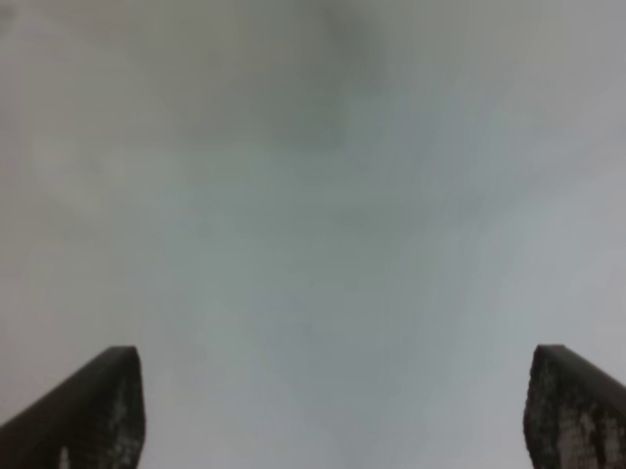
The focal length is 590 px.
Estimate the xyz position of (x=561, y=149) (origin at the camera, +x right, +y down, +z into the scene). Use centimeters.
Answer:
(7.4, -2.6, 17.4)

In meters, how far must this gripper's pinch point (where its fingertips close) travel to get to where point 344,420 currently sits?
0.09

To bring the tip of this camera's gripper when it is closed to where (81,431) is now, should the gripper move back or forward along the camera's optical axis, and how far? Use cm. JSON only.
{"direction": "back", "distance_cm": 2.7}

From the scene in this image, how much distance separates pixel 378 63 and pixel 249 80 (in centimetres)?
3.8

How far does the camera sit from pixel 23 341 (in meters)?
0.20

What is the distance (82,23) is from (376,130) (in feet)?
0.29

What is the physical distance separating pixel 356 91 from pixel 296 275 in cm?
6.0

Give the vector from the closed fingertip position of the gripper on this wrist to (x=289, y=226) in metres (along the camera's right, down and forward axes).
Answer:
(-0.012, -0.034, 0.065)

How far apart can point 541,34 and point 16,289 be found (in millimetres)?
179

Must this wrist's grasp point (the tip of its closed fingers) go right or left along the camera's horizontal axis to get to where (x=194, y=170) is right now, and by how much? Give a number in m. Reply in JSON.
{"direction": "left", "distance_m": 0.041}

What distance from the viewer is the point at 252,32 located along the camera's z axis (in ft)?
0.56

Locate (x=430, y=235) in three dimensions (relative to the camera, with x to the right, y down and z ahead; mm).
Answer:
(37, -1, 183)

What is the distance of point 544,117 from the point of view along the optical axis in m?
0.17

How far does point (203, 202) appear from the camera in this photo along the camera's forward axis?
184 millimetres

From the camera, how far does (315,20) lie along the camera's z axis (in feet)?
0.55

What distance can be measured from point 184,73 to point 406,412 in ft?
0.43

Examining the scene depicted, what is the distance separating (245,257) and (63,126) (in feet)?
0.22

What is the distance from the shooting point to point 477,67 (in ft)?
0.56

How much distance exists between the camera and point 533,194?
0.585 ft

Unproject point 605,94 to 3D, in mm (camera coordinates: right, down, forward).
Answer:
(84, -41, 170)

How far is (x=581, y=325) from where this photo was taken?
0.19m

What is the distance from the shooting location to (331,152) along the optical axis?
17.8 cm
